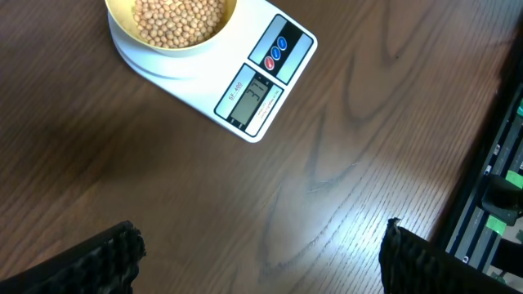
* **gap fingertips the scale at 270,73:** 24.3 centimeters.
